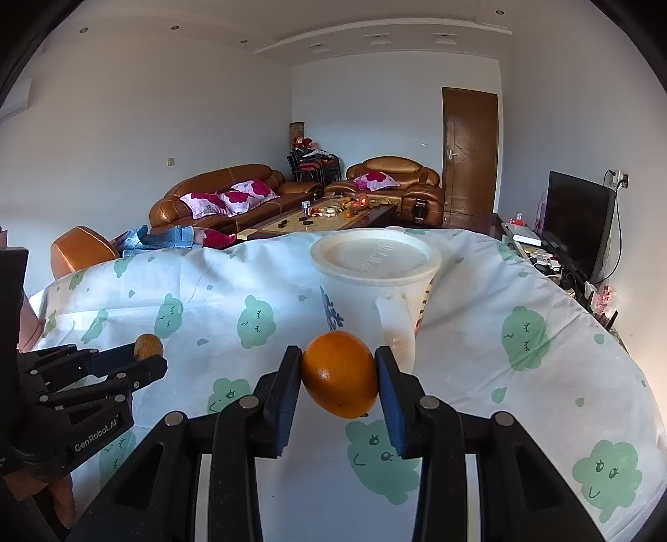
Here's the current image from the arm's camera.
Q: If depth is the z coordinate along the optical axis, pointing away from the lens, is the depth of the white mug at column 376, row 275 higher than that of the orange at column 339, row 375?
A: yes
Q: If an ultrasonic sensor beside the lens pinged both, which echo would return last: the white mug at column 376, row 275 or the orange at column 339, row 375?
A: the white mug
